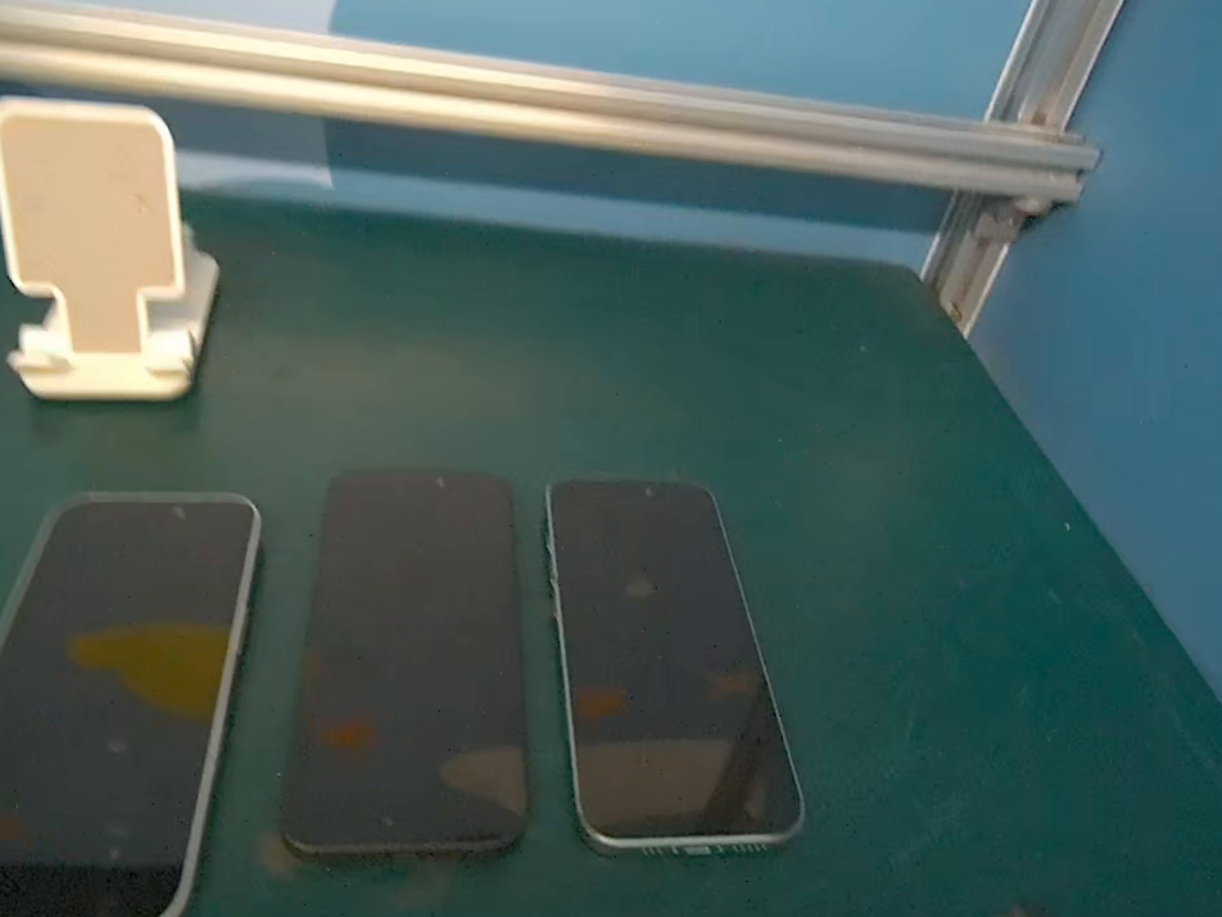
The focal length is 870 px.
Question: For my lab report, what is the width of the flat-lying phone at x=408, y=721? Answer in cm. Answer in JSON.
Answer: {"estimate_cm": 7.0}

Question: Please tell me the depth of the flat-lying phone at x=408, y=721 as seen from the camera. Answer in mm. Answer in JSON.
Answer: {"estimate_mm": 270}

